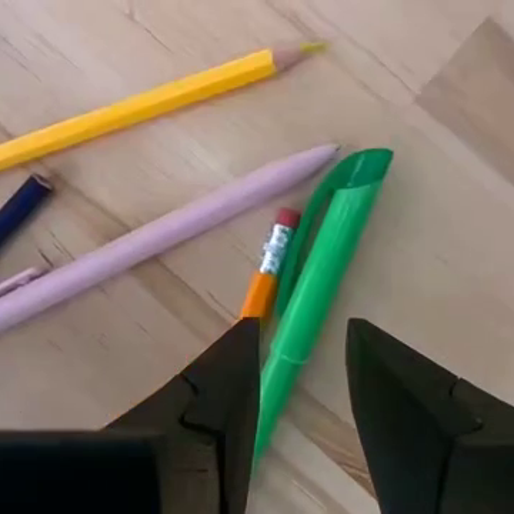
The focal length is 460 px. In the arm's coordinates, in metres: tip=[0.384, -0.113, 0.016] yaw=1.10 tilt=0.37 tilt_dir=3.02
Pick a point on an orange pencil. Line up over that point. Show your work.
Orange pencil: at (263, 284)
Where the gripper would land: (315, 327)
Error right in the image ≈ -0.015 m
Error up in the image ≈ 0.012 m
Image right, in the arm's axes = (cos(yaw), sin(yaw)) = (cos(1.10), sin(1.10)) = (0.454, 0.891)
Image up, in the arm's axes = (-sin(yaw), cos(yaw)) = (-0.891, 0.454)
Move = error right * image right + error up * image up = -0.015 * (0.454, 0.891) + 0.012 * (-0.891, 0.454) = (-0.018, -0.008) m
Goal = tip + move = (0.384, -0.113) + (-0.018, -0.008) = (0.366, -0.121) m
Distance to move = sqrt((-0.018)^2 + (-0.008)^2) = 0.01970 m
Lined up to begin with (within 0.02 m)? 0.01970 < 0.02, so yes
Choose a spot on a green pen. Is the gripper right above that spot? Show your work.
Green pen: at (349, 187)
Where the gripper would land: (315, 327)
Error right in the image ≈ 0.009 m
Error up in the image ≈ 0.039 m
Image right, in the arm's axes = (cos(yaw), sin(yaw)) = (cos(1.10), sin(1.10)) = (0.454, 0.891)
Image up, in the arm's axes = (-sin(yaw), cos(yaw)) = (-0.891, 0.454)
Move = error right * image right + error up * image up = 0.009 * (0.454, 0.891) + 0.039 * (-0.891, 0.454) = (-0.031, 0.026) m
Goal = tip + move = (0.384, -0.113) + (-0.031, 0.026) = (0.353, -0.087) m
Distance to move = sqrt((-0.031)^2 + 0.026^2) = 0.040 m
Lined up (within 0.02 m)? 0.040 >= 0.02, so no
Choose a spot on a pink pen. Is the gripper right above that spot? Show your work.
Pink pen: at (34, 290)
Where the gripper would land: (315, 327)
Error right in the image ≈ -0.088 m
Error up in the image ≈ 0.010 m
Image right, in the arm's axes = (cos(yaw), sin(yaw)) = (cos(1.10), sin(1.10)) = (0.454, 0.891)
Image up, in the arm's axes = (-sin(yaw), cos(yaw)) = (-0.891, 0.454)
Move = error right * image right + error up * image up = -0.088 * (0.454, 0.891) + 0.010 * (-0.891, 0.454) = (-0.049, -0.074) m
Goal = tip + move = (0.384, -0.113) + (-0.049, -0.074) = (0.335, -0.187) m
Distance to move = sqrt((-0.049)^2 + (-0.074)^2) = 0.089 m
Lined up (within 0.02 m)? 0.089 >= 0.02, so no
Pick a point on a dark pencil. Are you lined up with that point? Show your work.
Dark pencil: at (23, 204)
Where the gripper would land: (315, 327)
Error right in the image ≈ -0.091 m
Error up in the image ≈ 0.038 m
Image right, in the arm's axes = (cos(yaw), sin(yaw)) = (cos(1.10), sin(1.10)) = (0.454, 0.891)
Image up, in the arm's axes = (-sin(yaw), cos(yaw)) = (-0.891, 0.454)
Move = error right * image right + error up * image up = -0.091 * (0.454, 0.891) + 0.038 * (-0.891, 0.454) = (-0.075, -0.064) m
Goal = tip + move = (0.384, -0.113) + (-0.075, -0.064) = (0.309, -0.177) m
Distance to move = sqrt((-0.075)^2 + (-0.064)^2) = 0.099 m
Lined up (within 0.02 m)? 0.099 >= 0.02, so no
